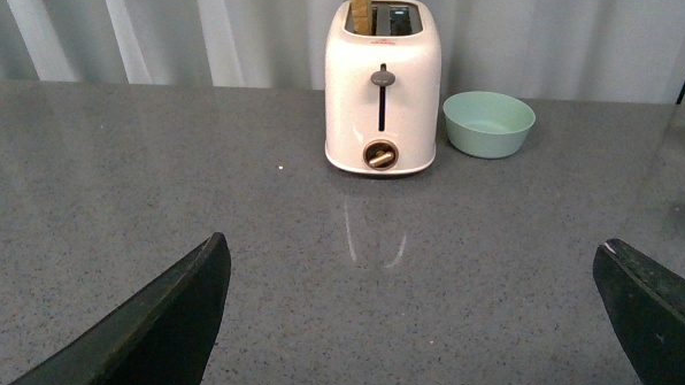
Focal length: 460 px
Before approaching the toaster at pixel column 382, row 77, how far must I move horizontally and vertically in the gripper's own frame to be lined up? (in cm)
right by 0.6, then down by 8.9
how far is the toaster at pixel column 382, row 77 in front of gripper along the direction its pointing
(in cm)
34.9
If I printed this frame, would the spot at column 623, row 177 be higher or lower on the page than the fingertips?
higher
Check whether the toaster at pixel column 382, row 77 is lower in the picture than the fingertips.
no
